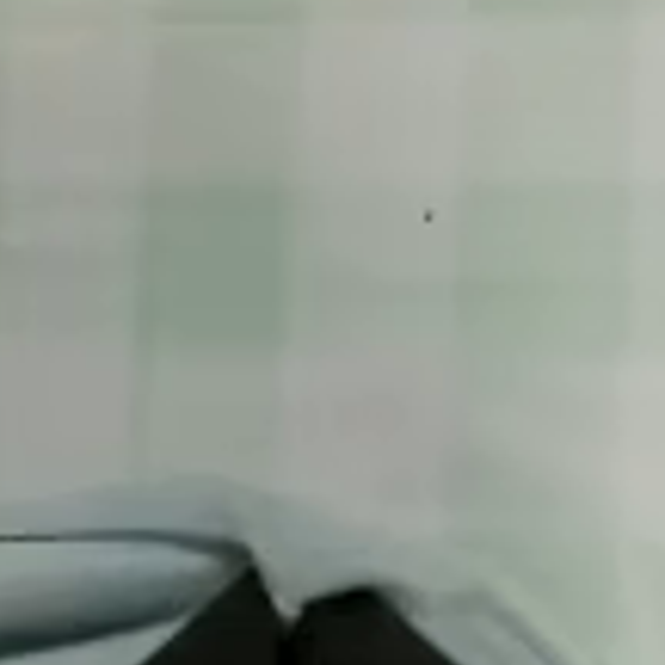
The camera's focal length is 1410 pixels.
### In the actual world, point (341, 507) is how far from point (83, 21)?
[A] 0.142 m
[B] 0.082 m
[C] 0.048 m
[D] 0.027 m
[A]

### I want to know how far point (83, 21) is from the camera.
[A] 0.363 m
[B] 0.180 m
[A]

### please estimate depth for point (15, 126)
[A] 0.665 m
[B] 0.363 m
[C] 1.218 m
[B]

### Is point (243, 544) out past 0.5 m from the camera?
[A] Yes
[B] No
[B]

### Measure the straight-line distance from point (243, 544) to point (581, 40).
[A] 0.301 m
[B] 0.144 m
[B]

